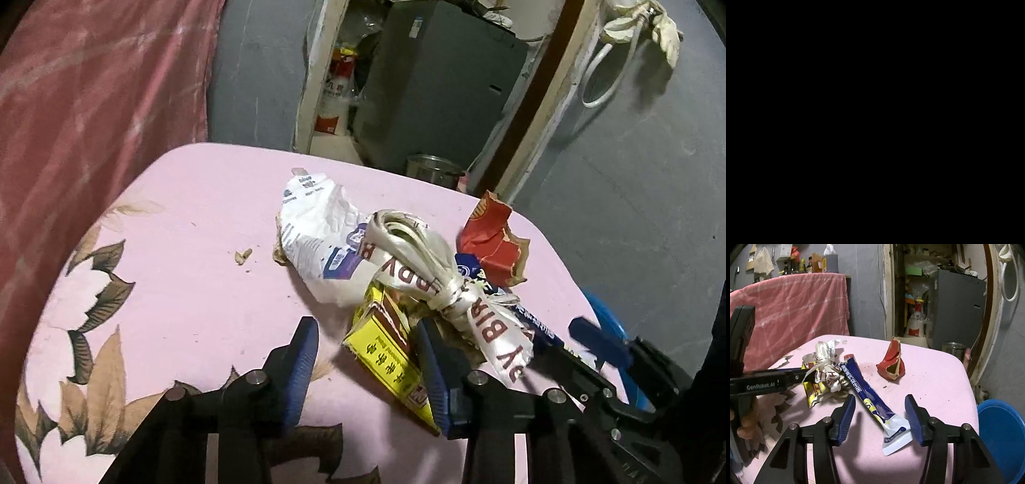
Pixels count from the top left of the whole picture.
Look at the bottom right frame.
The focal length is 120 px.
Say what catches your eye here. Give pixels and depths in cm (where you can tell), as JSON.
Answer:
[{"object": "blue tube", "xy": [868, 394], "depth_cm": 13.0}, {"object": "blue bucket", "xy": [1002, 440]}]

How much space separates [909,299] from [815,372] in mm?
1514

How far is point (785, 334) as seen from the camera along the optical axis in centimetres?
30.0

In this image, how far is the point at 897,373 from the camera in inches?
6.88

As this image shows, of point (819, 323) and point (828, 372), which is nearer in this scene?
point (828, 372)

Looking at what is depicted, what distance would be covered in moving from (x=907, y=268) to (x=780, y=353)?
1791 mm

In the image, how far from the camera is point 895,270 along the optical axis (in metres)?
0.563

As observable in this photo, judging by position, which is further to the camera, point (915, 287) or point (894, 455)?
point (915, 287)

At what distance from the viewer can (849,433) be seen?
0.381ft

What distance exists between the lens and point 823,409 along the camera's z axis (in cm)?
14.3

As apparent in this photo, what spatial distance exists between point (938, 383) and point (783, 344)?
0.436 m

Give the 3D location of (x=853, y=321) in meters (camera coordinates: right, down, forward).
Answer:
(-0.164, -0.287, 0.757)

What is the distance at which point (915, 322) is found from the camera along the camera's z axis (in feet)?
4.818

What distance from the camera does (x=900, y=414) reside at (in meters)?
0.136

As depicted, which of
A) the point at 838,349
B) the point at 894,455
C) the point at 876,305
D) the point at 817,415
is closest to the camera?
the point at 894,455

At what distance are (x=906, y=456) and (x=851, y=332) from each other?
81.3 centimetres

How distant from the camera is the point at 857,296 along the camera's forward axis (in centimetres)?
65.3

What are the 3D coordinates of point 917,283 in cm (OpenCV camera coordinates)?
(58.4, -119.4, 139.8)
